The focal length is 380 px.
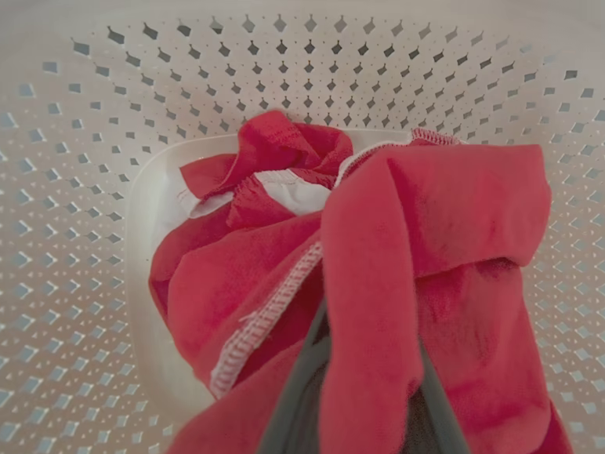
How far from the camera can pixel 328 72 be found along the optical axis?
8.93 inches

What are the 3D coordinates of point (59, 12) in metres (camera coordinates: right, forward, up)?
(-0.106, 0.191, 0.095)

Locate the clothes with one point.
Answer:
(422, 210)

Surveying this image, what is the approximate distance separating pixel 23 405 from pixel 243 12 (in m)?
0.219

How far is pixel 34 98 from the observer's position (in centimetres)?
22.1

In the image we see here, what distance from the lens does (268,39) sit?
0.686 ft

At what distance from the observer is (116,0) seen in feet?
0.616

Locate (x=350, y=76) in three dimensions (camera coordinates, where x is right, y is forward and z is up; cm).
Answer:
(2.9, 22.8, 8.8)

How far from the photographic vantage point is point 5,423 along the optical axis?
0.194 m

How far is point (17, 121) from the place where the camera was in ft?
0.720

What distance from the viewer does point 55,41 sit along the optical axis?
205 millimetres

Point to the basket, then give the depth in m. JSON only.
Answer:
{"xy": [344, 45], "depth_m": 0.208}

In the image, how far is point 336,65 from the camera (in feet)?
0.734

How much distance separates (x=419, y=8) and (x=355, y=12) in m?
0.031
